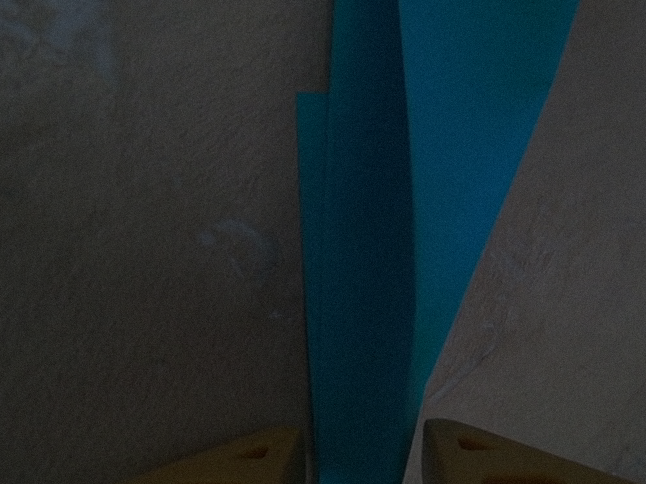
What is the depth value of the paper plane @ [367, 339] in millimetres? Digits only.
96
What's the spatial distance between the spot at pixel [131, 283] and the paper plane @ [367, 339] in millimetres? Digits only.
43
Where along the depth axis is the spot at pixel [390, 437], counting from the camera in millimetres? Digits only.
99
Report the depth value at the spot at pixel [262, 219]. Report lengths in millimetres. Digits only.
87
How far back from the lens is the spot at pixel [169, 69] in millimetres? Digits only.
77
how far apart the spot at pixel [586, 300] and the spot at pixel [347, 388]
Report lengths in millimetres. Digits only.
91
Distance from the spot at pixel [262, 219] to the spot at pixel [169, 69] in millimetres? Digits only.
27
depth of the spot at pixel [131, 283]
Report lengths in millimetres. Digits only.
77
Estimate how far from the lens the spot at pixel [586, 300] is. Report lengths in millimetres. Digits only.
147
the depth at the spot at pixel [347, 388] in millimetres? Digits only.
96
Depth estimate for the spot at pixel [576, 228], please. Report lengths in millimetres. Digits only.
140
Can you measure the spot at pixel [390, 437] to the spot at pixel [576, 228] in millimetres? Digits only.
83
